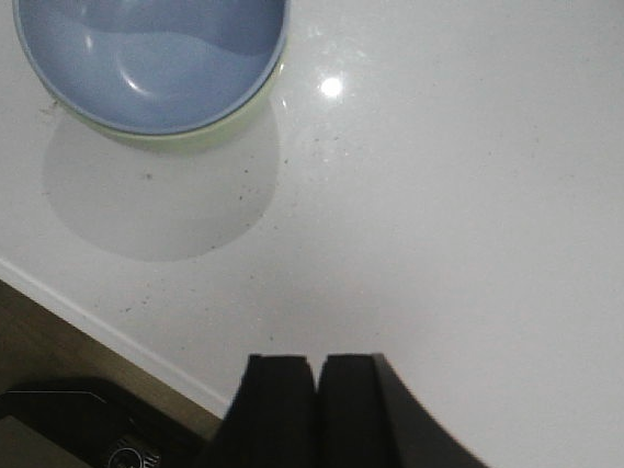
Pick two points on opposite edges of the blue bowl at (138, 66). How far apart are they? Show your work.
Actual span ~ 11.5 cm
Opposite edges: (33, 67), (273, 67)
Span in the image = 273 - 33 = 240 px
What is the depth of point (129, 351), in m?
0.29
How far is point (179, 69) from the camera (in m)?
0.33
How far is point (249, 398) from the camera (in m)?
0.10
